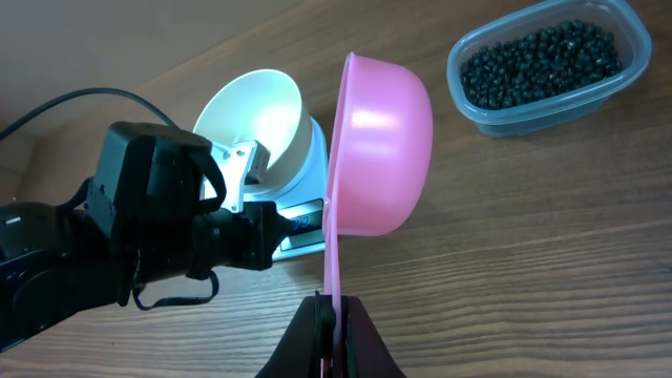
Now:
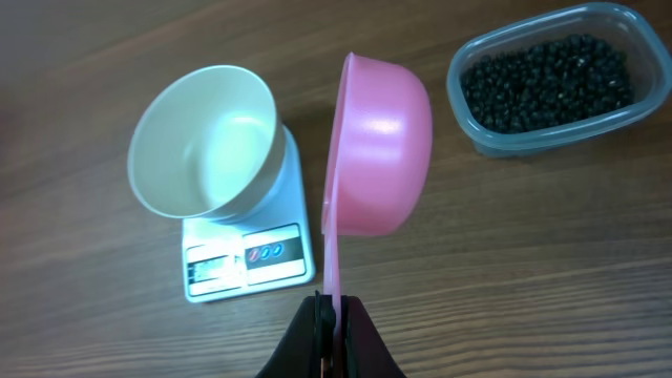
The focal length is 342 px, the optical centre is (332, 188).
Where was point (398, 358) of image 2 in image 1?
[404, 313]
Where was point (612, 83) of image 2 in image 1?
[599, 61]
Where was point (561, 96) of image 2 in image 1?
[551, 76]
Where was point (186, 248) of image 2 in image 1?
hidden
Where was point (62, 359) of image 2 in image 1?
[137, 313]
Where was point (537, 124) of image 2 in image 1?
[527, 101]
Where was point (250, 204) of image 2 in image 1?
[282, 182]
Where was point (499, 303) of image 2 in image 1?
[496, 265]
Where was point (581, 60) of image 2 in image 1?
[570, 43]
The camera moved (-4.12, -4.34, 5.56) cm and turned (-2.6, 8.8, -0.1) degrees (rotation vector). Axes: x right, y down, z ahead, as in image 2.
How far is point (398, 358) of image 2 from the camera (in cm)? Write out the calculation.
Same point in image 1: (404, 313)
Lens distortion: small
With the camera's turn undone = (404, 313) rotated by (2.6, -8.8, 0.1) degrees = (350, 293)
Parallax in y = 293 − 358 = -65 px
Pixels from centre = 293 − 188 = 105 px
Depth = (focal length × move down − pixels from centre × move ahead) / parallax = (342 × (-4.34) − 105 × 5.56) / (-65) = (-1484.28 − 583.8) / (-65) = -2068.08 / (-65) = 31.8 cm
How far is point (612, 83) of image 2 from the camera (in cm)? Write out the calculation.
Same point in image 1: (599, 61)
Lens distortion: small
With the camera's turn undone = (599, 61) rotated by (2.6, -8.8, 0.1) degrees = (527, 57)
Parallax in x = 527 − 612 = -85 px
Pixels from centre = 527 − 332 = 195 px
Depth = (focal length × move right − pixels from centre × move ahead) / parallax = (342 × (-4.12) − 195 × 5.56) / (-85) = (-1409.04 − 1084.2) / (-85) = -2493.24 / (-85) = 29.3 cm
